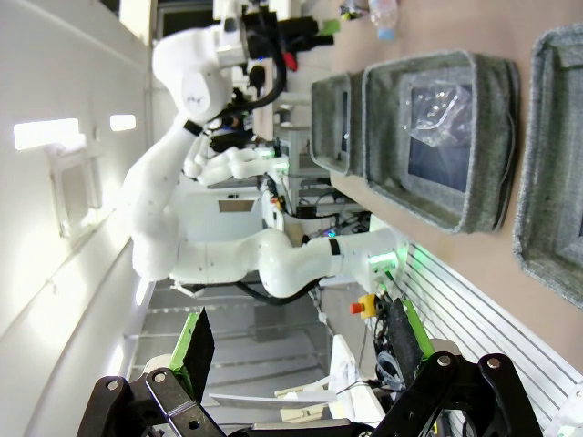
1. Need depth of the surface at (x=378, y=304) from the camera.
The depth at the surface at (x=378, y=304) is 102 cm.
2. Need depth of the surface at (x=332, y=27) from the camera.
The depth at the surface at (x=332, y=27) is 52 cm.
3. Need depth of the surface at (x=254, y=253) from the camera.
The depth at the surface at (x=254, y=253) is 85 cm.
4. Need depth of the surface at (x=561, y=344) from the camera.
The depth at the surface at (x=561, y=344) is 26 cm.
5. Need depth of the surface at (x=391, y=217) from the camera.
The depth at the surface at (x=391, y=217) is 68 cm.
6. Need depth of the surface at (x=133, y=339) from the camera.
The depth at the surface at (x=133, y=339) is 348 cm.
7. Give the 3D distance separating the surface at (x=524, y=149) and the surface at (x=391, y=217).
The surface at (x=524, y=149) and the surface at (x=391, y=217) sit about 37 cm from each other.
